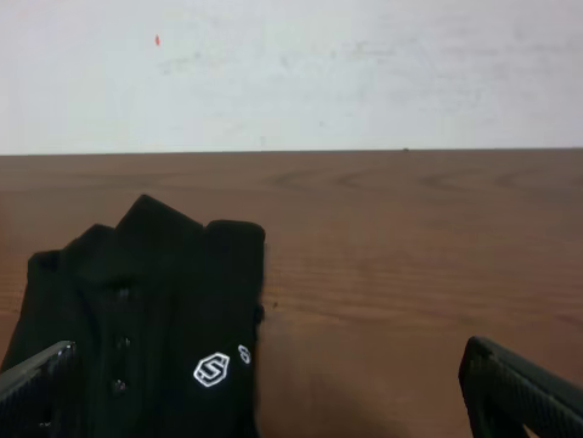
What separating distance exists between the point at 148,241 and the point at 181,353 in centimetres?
12.1

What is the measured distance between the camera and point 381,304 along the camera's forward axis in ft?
1.12

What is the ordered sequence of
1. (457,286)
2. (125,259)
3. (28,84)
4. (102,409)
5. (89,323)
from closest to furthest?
(102,409), (89,323), (125,259), (457,286), (28,84)

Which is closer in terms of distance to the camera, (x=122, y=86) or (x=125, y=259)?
(x=125, y=259)

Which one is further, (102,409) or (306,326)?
(306,326)

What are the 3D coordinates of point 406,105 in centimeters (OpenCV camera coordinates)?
(16.5, -16.5, 58.4)

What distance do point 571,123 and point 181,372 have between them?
0.64m

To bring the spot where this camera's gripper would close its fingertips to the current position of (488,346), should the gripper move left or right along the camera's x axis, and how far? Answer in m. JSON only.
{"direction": "right", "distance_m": 0.048}

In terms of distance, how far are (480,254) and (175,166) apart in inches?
16.48

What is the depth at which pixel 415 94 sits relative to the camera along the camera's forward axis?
576 millimetres

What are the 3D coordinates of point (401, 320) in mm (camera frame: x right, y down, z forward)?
(88, 82, 326)

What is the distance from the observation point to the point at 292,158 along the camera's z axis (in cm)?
59.7

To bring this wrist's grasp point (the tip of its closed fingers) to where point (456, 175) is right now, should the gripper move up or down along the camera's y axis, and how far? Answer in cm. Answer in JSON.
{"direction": "up", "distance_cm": 9.2}

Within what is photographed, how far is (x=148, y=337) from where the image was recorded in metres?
0.26

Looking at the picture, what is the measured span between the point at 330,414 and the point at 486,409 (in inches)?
7.65

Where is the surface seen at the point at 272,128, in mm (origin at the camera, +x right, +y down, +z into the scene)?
(-30, -138, 602)

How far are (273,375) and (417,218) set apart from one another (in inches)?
10.20

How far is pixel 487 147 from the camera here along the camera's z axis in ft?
2.02

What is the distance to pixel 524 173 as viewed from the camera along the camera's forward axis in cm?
54.8

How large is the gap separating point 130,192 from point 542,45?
580 mm

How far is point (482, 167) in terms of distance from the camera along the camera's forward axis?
564 mm

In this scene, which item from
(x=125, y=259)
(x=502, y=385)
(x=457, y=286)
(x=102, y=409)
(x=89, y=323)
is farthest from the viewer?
(x=457, y=286)

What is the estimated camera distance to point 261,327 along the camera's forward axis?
0.32 m

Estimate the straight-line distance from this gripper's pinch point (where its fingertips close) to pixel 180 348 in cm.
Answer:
17.6

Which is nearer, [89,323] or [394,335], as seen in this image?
[89,323]

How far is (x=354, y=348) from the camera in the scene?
0.30 meters

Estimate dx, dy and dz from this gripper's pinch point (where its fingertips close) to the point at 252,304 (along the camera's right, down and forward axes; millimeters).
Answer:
(-23, 31, 203)
